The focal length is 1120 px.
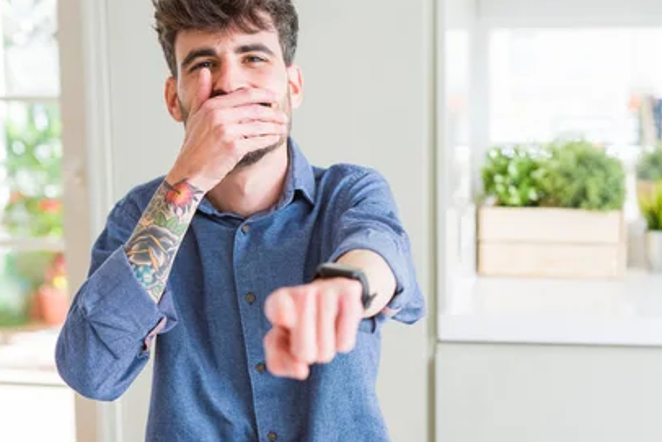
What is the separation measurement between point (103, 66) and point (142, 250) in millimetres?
1137

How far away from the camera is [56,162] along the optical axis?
2723 mm

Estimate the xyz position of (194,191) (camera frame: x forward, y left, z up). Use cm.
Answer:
(139, 17, 4)

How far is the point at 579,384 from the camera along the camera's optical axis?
229 cm

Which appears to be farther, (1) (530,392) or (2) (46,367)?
(2) (46,367)

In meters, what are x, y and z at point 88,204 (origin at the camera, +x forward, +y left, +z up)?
(2.46, 0.53, 0.04)

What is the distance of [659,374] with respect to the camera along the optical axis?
2.26 m

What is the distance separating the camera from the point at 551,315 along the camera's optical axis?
7.51ft

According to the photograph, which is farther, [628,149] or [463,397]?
[628,149]

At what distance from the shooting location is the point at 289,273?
155 centimetres

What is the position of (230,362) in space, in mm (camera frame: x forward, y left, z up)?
(1541, 138, -196)

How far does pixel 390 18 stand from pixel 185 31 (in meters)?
0.86

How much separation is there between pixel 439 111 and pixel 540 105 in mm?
812

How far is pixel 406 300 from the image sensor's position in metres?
1.33

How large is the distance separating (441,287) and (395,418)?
0.98 feet

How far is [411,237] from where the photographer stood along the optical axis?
2.32 m

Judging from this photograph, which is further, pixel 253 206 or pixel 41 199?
pixel 41 199

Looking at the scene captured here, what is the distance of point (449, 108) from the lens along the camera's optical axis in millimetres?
2348

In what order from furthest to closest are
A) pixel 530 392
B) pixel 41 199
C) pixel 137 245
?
pixel 41 199 → pixel 530 392 → pixel 137 245

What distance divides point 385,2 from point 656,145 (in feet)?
3.36

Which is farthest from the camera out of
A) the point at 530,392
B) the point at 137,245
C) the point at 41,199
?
the point at 41,199

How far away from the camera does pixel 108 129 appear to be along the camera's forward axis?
7.97 feet

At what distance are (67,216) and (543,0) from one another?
4.50ft
